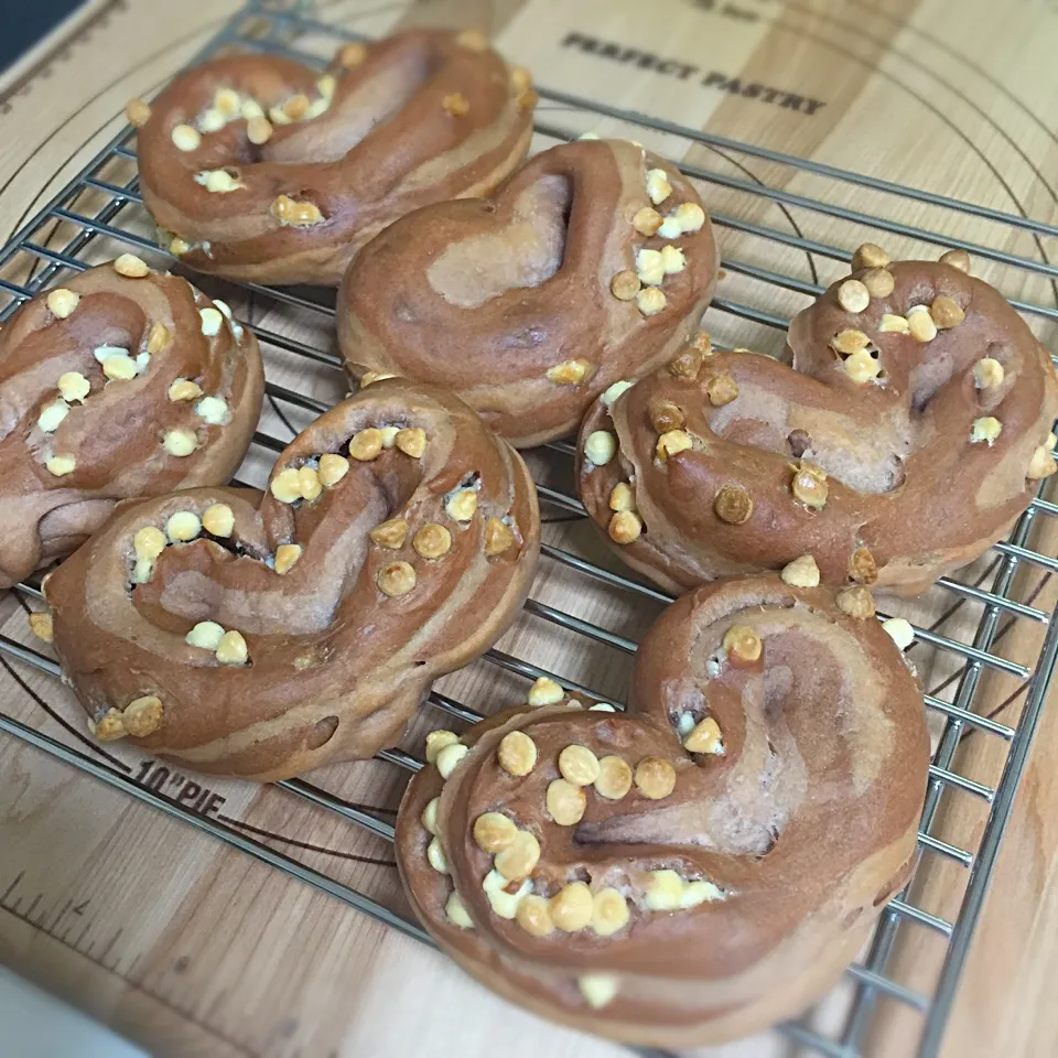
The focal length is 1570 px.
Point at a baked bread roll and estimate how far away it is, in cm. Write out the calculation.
Pixel: (679, 821)
Edge pixels: (445, 949), (917, 693)
Size in the image = sqrt((917 - 445)^2 + (949 - 693)^2) = 537 px
True size ≈ 10.5 cm
Distance from the camera = focal length * true size / size in the image = 1570 * 10.5 / 537 = 30.7 cm
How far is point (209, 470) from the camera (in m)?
0.379
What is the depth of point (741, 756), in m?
0.312
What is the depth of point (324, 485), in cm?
34.4
